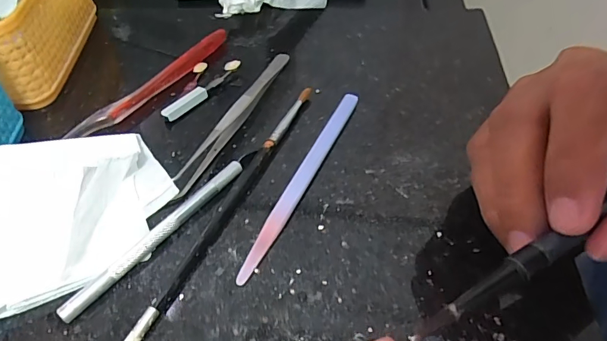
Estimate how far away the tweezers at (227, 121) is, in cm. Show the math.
Edges: (288, 55), (172, 199)
Physical span parallel to the image plane ~ 11.4 cm
Span in pixels = sqrt((288 - 172)**2 + (199 - 55)**2) = 185 px
Focal length ~ 430 px
Depth = focal length * physical span / span in pixels = 430 * 11.4 / 185 = 26.5 cm
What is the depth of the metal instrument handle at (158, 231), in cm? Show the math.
Edges: (60, 319), (253, 153)
Physical span parallel to the image plane ~ 12.9 cm
Span in pixels = sqrt((253 - 60)**2 + (319 - 153)**2) = 255 px
Depth = focal length * physical span / span in pixels = 430 * 12.9 / 255 = 21.8 cm
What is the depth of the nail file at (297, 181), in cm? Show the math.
Edges: (353, 95), (237, 286)
Physical span parallel to the image plane ~ 12.3 cm
Span in pixels = sqrt((353 - 237)**2 + (286 - 95)**2) = 223 px
Depth = focal length * physical span / span in pixels = 430 * 12.3 / 223 = 23.7 cm
